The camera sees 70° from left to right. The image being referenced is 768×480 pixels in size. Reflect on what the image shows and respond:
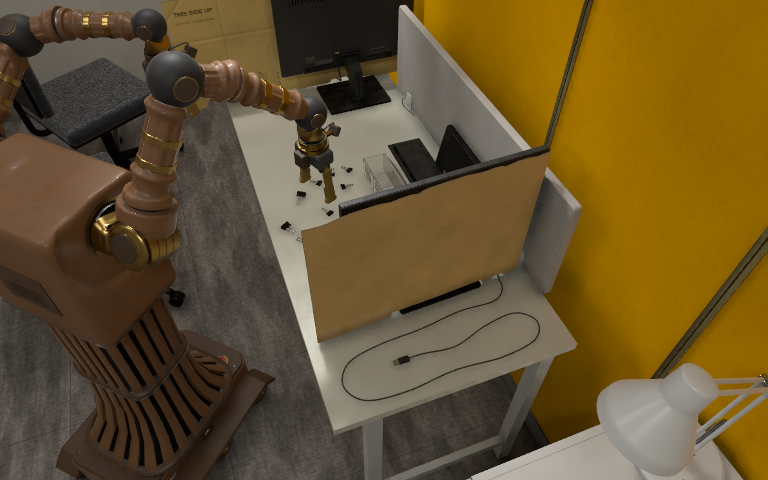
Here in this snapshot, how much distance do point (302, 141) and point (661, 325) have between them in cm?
85.6

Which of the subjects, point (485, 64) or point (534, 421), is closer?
point (485, 64)

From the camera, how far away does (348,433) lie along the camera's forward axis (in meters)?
1.908

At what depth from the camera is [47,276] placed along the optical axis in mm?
1035

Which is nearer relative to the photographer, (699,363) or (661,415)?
(661,415)

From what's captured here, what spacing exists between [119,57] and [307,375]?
216.9 cm

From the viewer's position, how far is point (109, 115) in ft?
7.613

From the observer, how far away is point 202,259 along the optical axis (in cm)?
242.3

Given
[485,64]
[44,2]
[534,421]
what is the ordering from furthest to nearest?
[44,2]
[534,421]
[485,64]

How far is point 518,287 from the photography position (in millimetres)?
1412

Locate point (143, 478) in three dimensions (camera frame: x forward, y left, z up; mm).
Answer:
(1605, 701, -696)

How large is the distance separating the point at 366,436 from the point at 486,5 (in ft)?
3.787

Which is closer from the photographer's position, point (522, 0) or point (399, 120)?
point (522, 0)

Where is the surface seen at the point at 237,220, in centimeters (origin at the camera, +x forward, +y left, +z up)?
(258.4, 68.8, 9.2)

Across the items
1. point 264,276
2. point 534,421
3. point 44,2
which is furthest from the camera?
point 44,2

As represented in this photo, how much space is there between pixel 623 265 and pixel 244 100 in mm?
874

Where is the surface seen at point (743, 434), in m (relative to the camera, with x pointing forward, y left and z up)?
(1.022, -0.667, -0.361)

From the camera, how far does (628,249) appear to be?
1191 mm

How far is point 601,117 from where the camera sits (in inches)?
45.77

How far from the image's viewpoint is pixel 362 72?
1.851m

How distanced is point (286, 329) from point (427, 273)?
106.3cm

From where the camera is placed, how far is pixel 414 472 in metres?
1.676

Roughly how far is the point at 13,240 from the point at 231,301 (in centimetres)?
131.5
